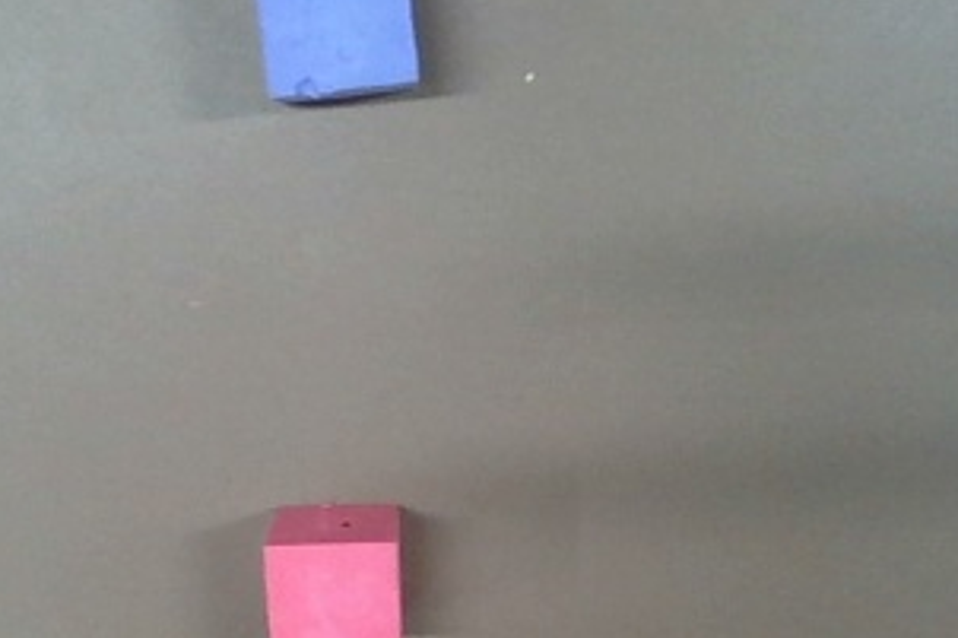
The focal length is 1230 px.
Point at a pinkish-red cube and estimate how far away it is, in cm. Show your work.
Pixel: (331, 591)
Opposite edges: (264, 585), (404, 585)
Size in the image = 404 − 264 = 140 px
True size ≈ 6.3 cm
Distance from the camera = focal length × true size / size in the image = 1230 × 6.3 / 140 = 55.4 cm
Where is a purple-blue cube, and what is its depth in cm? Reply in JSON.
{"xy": [337, 17], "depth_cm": 48.7}
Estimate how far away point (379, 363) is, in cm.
58.7
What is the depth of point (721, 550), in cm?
60.6
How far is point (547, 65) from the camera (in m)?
0.546
